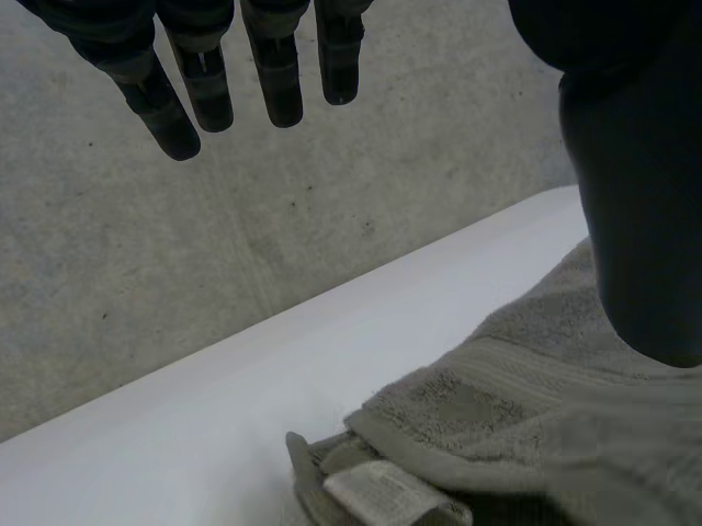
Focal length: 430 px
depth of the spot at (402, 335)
0.429 meters

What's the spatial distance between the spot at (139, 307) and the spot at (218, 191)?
0.199 meters

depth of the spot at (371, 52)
0.731 meters

